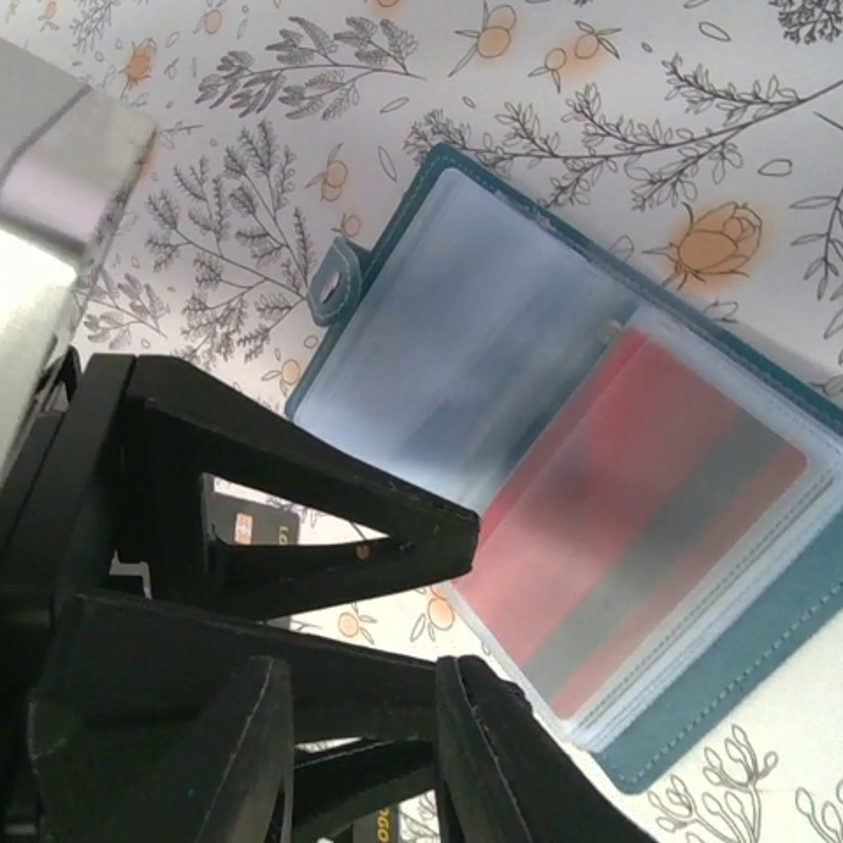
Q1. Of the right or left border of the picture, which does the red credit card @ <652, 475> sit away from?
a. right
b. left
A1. b

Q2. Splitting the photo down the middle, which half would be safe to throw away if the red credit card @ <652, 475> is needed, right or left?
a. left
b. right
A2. a

